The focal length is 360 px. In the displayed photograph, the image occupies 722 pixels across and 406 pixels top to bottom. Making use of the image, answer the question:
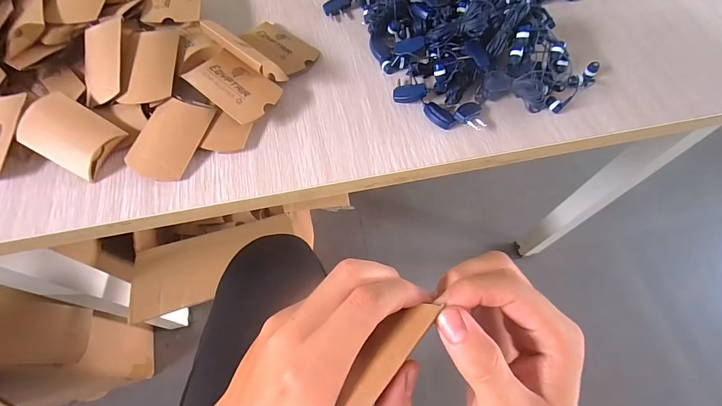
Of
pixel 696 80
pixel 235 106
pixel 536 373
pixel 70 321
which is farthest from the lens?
pixel 70 321

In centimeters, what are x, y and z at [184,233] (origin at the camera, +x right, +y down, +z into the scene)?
(-41.2, 7.0, 83.0)

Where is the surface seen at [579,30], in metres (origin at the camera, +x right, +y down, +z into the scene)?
(0.268, -0.212, 0.437)

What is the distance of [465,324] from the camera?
0.556 feet

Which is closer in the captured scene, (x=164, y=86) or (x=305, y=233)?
(x=164, y=86)

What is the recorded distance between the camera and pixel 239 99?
0.344 meters

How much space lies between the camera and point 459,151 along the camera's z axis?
1.156ft

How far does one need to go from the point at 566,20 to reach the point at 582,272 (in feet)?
2.790

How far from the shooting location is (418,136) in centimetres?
36.1

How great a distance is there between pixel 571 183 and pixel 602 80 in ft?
2.213

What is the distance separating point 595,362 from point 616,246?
13.11 inches

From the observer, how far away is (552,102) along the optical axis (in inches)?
14.58

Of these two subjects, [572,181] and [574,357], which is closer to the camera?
[574,357]

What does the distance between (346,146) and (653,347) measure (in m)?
1.055

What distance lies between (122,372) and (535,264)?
3.779 ft

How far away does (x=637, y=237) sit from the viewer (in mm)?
973

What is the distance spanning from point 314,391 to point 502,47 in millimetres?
362

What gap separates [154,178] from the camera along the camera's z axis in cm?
33.0

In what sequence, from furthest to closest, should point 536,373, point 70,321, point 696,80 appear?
1. point 70,321
2. point 696,80
3. point 536,373

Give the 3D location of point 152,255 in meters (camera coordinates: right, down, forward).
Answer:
(-0.404, 0.102, 0.689)

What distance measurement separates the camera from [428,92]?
37.2 cm

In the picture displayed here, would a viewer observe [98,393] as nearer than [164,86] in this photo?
No

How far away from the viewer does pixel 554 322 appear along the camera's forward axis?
18.0 centimetres
